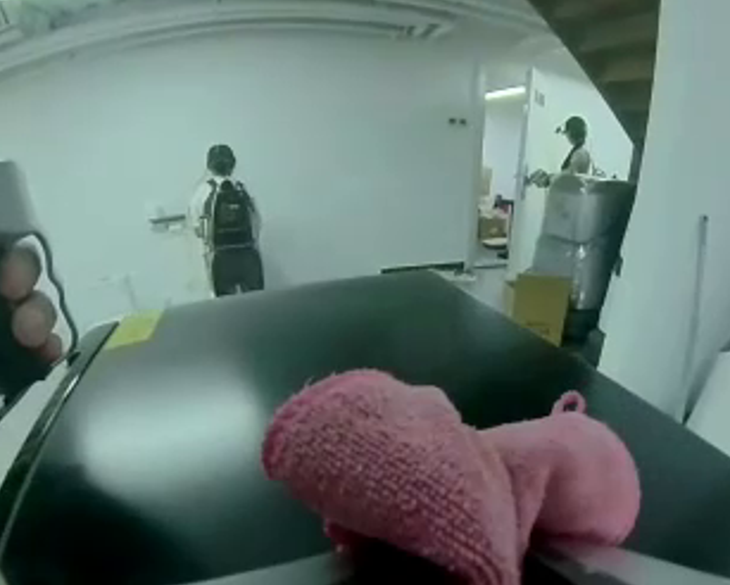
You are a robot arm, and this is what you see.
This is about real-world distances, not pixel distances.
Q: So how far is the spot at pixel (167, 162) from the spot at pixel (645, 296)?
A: 3.49 m
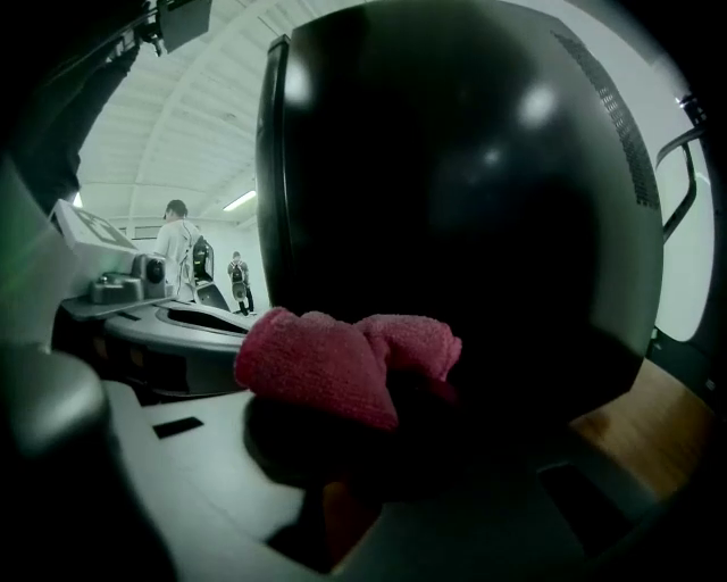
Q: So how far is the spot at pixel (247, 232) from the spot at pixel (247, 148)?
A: 3.05 m
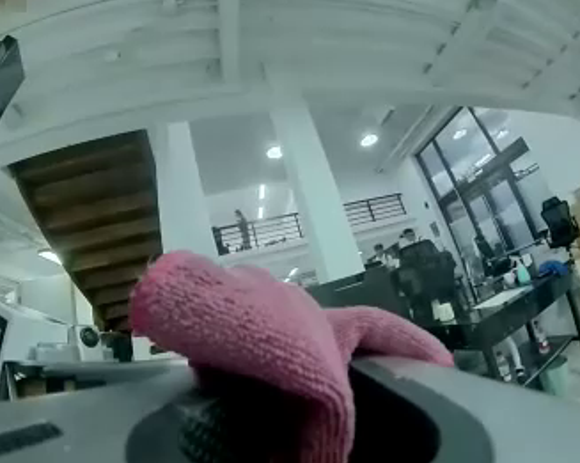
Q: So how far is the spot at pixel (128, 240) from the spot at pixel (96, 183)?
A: 0.71 m
